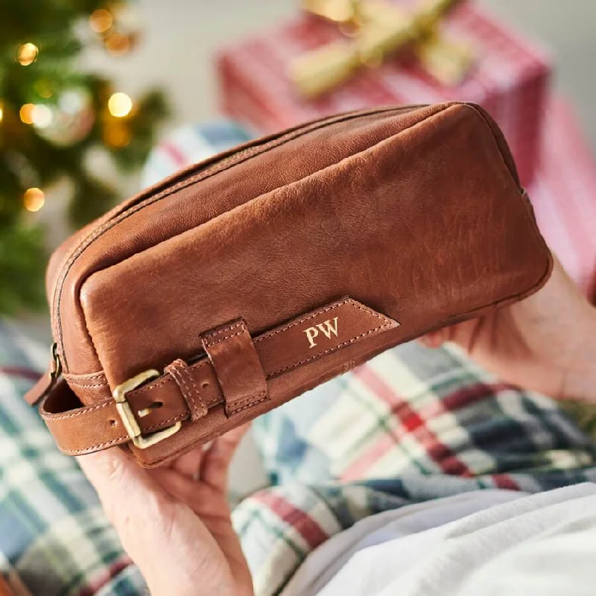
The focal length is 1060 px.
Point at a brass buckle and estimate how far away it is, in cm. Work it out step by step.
Location: (131, 416)
Edge pixels: (127, 381), (151, 445)
Size in the image = √((151 − 127)² + (445 − 381)²) = 68 px
True size ≈ 3.1 cm
Distance = focal length × true size / size in the image = 1060 × 3.1 / 68 = 48.3 cm
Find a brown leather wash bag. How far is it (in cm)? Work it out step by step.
Location: (281, 274)
Edge pixels: (28, 397), (512, 170)
Size in the image = √((512 − 28)² + (397 − 170)²) = 535 px
True size ≈ 25.7 cm
Distance = focal length × true size / size in the image = 1060 × 25.7 / 535 = 50.9 cm
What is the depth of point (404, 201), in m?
0.516
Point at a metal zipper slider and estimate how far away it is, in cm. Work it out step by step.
Location: (46, 378)
Edge pixels: (31, 404), (57, 344)
Size in the image = √((57 − 31)² + (404 − 344)²) = 65 px
True size ≈ 3.3 cm
Distance = focal length × true size / size in the image = 1060 × 3.3 / 65 = 53.8 cm
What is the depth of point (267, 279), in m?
0.501
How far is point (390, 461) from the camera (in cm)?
61.8
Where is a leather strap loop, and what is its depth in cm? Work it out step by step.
Location: (212, 378)
Edge pixels: (54, 435), (385, 316)
Size in the image = √((385 − 54)² + (435 − 316)²) = 352 px
True size ≈ 16.6 cm
Distance = focal length × true size / size in the image = 1060 × 16.6 / 352 = 50.0 cm
